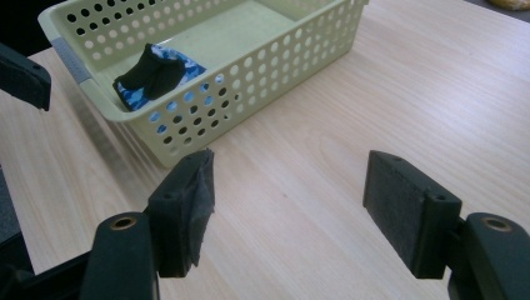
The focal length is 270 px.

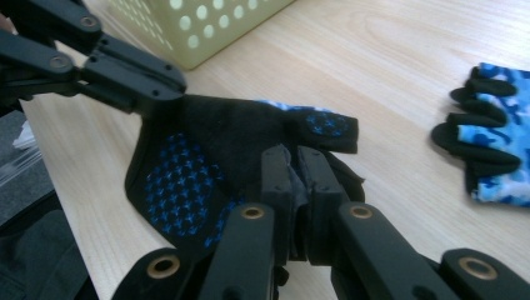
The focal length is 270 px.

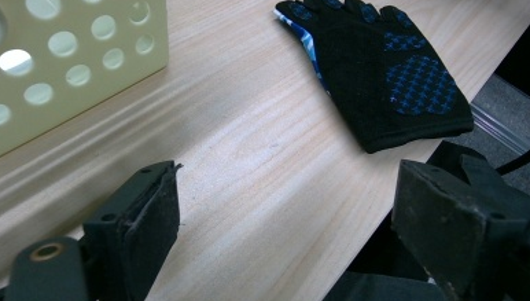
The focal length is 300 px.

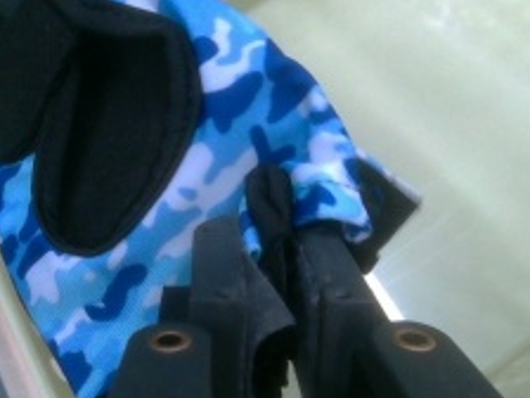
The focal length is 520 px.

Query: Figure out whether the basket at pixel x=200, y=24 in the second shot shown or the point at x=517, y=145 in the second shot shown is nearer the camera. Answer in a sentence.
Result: Of the basket at pixel x=200, y=24 in the second shot shown and the point at x=517, y=145 in the second shot shown, the one nearer the lens is the point at x=517, y=145 in the second shot shown.
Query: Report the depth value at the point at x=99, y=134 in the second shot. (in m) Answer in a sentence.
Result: The depth at the point at x=99, y=134 in the second shot is 0.202 m.
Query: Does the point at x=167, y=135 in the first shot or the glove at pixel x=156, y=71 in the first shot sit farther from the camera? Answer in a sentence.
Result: Ranking the point at x=167, y=135 in the first shot and the glove at pixel x=156, y=71 in the first shot by depth, the farther comes out as the glove at pixel x=156, y=71 in the first shot.
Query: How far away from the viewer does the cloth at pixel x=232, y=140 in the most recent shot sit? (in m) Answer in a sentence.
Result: The cloth at pixel x=232, y=140 in the most recent shot lies at roughly 0.095 m from the camera.
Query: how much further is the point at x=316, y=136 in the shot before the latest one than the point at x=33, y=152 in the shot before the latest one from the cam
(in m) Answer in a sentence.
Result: Behind the point at x=33, y=152 in the shot before the latest one, at a greater camera distance, sits the point at x=316, y=136 in the shot before the latest one, by 0.031 m.
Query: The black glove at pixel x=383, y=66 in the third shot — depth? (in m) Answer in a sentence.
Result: The range from the camera to the black glove at pixel x=383, y=66 in the third shot is 0.168 m.
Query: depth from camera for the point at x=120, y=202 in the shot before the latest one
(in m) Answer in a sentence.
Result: Relative to the camera, the point at x=120, y=202 in the shot before the latest one sits at a depth of 0.068 m.
